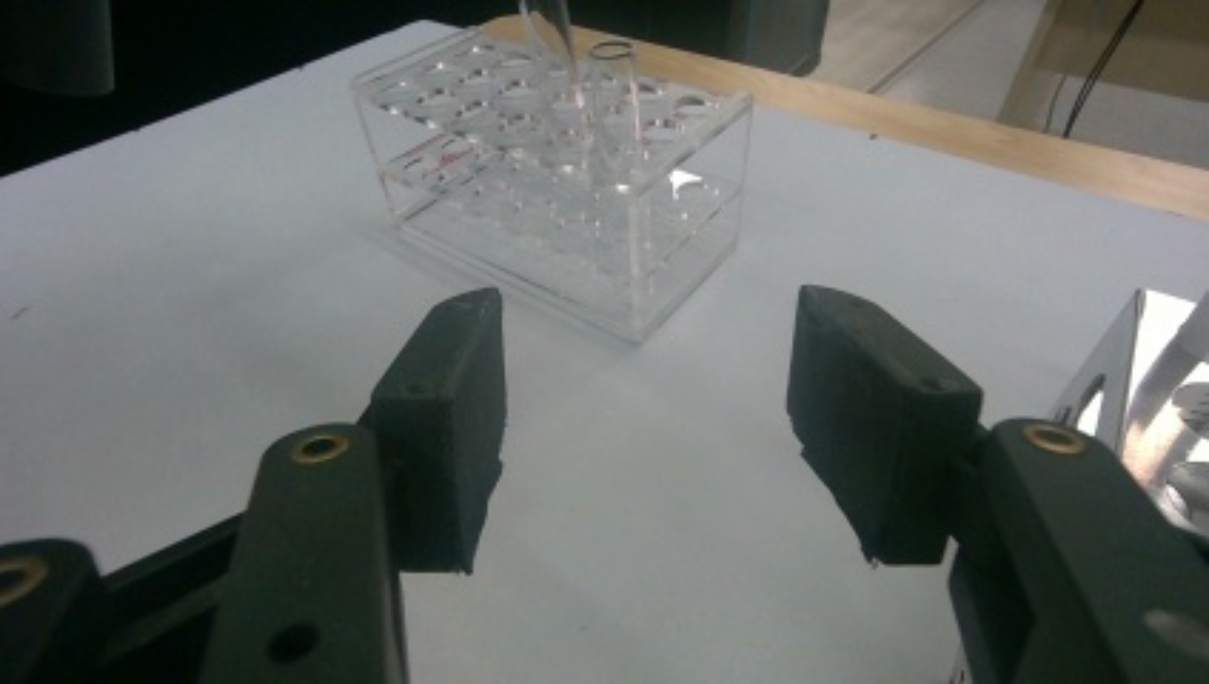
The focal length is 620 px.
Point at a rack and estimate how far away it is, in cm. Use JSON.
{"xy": [557, 183], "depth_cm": 22.4}
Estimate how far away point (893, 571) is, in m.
0.179
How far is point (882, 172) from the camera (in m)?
0.332
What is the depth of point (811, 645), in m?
0.165
